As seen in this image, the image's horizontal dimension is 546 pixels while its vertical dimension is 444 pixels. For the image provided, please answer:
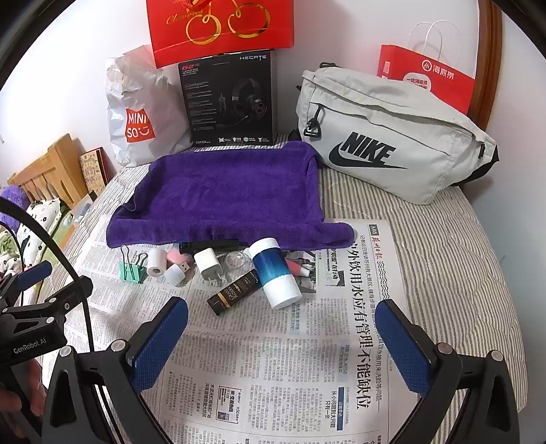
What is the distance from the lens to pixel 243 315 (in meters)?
0.232

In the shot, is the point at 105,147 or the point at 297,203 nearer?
the point at 297,203

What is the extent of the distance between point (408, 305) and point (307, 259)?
148 mm

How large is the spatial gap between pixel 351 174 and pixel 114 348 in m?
0.425

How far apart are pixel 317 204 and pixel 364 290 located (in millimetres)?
133

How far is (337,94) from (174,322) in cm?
41.5

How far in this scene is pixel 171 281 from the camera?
0.255 metres

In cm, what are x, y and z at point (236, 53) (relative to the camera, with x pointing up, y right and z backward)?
(34.9, -7.8, -35.3)

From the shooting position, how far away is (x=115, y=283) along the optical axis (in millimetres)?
264

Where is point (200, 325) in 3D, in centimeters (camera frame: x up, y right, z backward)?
(-11.6, -8.4, -22.1)

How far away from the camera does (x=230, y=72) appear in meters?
0.384

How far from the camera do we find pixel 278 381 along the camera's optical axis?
17.5 centimetres

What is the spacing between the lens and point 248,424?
143 millimetres

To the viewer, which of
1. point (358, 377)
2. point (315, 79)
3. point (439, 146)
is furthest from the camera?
point (315, 79)

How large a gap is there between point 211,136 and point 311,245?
0.391 m

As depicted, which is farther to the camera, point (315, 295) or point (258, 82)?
point (258, 82)

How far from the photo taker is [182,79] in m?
0.396

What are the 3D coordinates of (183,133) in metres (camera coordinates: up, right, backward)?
(0.231, -0.230, -0.502)

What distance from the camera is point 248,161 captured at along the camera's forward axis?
0.429 metres

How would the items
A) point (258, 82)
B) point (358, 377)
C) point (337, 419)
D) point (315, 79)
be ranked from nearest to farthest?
point (337, 419) < point (358, 377) < point (315, 79) < point (258, 82)

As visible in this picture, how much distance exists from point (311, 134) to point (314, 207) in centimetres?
17.1

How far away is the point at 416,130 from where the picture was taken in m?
0.288
